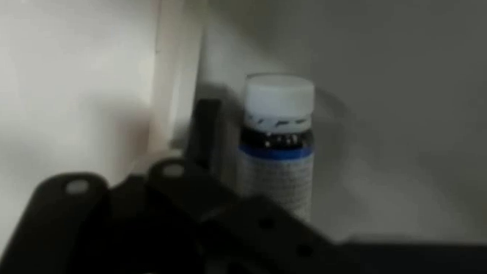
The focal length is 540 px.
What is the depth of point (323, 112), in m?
0.19
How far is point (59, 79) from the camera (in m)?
0.16
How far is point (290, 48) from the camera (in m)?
0.18
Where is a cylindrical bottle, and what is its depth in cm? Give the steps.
Location: (277, 144)
Endpoints: (240, 143), (313, 148)
Apparent size = √((313 - 240)² + (148 - 143)²) = 73 px
Real size ≈ 2.3 cm
Distance from the camera = focal length × real size / apparent size = 540 × 2.3 / 73 = 17.0 cm
